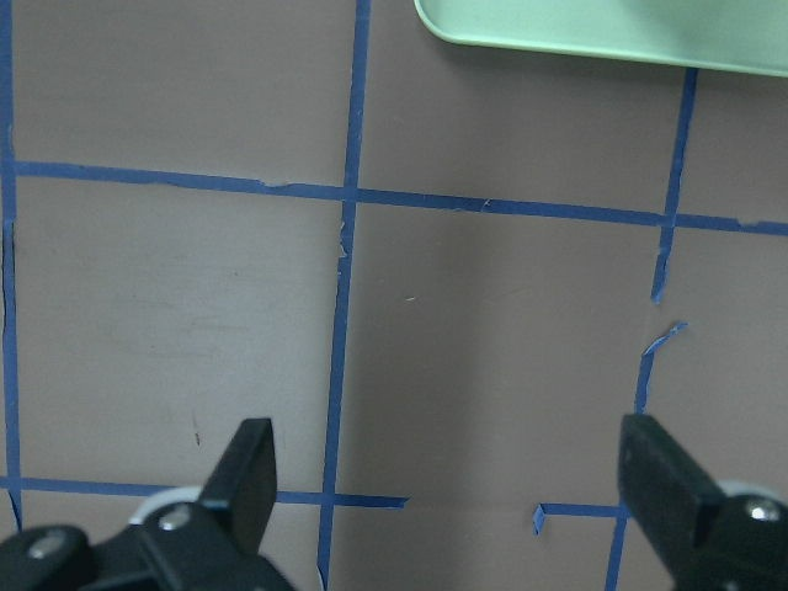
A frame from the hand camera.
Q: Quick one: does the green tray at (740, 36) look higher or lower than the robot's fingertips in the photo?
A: higher
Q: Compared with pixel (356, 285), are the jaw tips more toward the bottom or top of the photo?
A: bottom
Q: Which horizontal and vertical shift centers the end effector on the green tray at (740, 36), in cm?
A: right 22.4 / up 16.7
